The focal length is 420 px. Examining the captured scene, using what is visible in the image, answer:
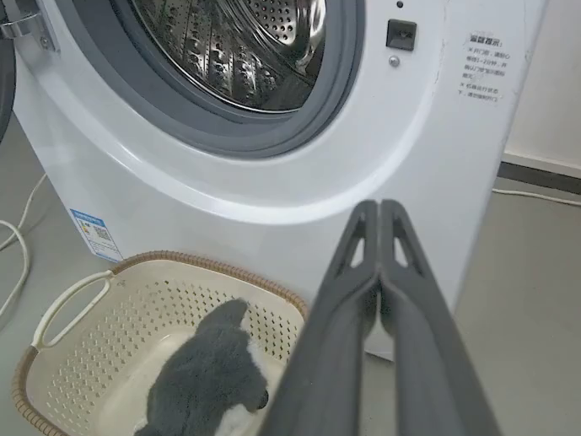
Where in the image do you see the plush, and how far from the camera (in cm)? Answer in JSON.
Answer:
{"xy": [202, 386], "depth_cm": 42.2}

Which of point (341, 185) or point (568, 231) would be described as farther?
point (568, 231)

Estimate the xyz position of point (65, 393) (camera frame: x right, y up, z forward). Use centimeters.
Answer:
(-26.6, -20.9, 55.6)

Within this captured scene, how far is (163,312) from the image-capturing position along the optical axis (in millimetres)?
671

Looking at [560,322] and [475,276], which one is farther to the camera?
[475,276]

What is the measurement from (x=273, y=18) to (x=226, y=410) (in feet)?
1.973

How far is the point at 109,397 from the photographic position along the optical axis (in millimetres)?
626

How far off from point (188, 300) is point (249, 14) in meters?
0.464

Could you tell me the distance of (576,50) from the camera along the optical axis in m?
0.653

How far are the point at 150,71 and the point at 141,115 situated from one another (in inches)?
2.28

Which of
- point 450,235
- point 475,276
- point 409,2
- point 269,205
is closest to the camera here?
point 409,2

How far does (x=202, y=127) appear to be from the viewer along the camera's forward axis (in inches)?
19.47

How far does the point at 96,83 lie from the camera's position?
0.517 metres

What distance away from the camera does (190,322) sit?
68.1 centimetres

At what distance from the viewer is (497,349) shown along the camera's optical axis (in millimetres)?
608

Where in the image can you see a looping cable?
(27,266)

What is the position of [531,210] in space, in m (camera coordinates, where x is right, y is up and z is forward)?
(0.510, 0.014, 0.802)

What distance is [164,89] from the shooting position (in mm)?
526

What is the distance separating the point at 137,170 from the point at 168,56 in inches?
5.96
